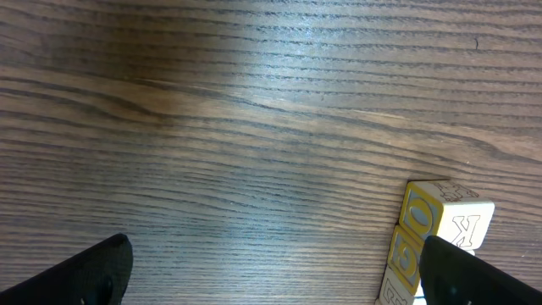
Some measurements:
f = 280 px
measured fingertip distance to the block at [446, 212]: 9.6 centimeters.
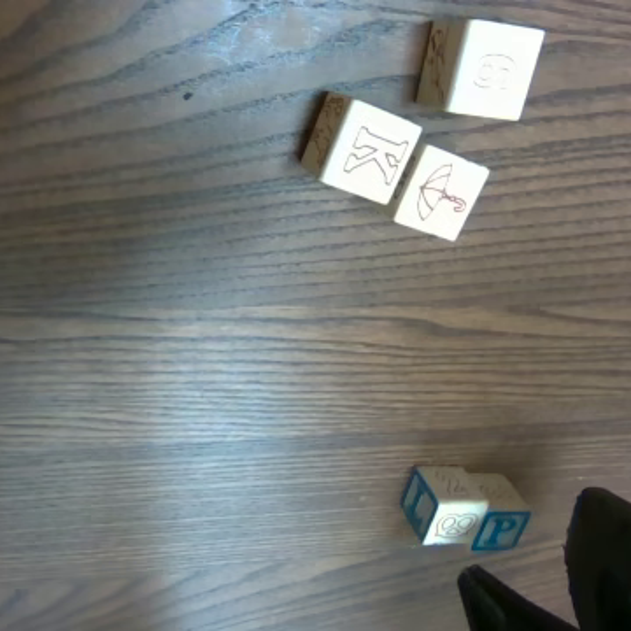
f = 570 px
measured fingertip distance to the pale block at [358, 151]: 14.3 centimeters.
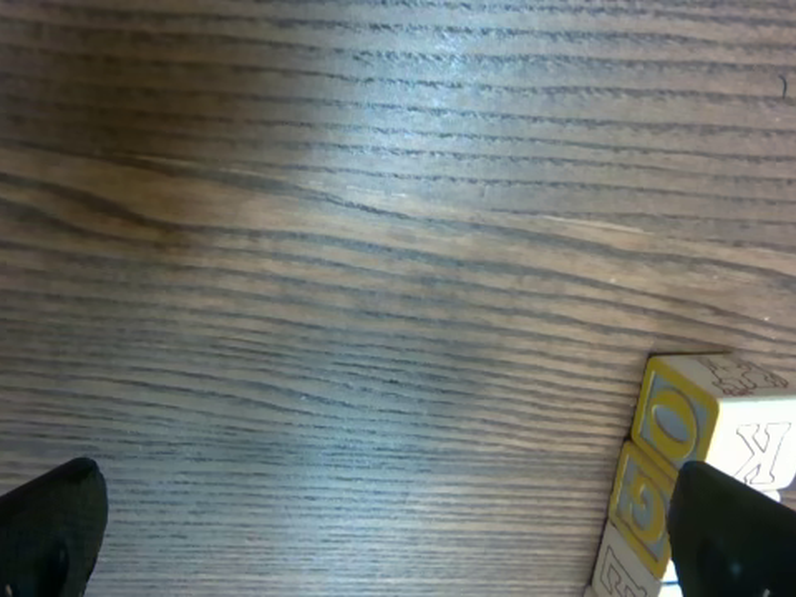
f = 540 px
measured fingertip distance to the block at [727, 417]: 9.7 centimeters.
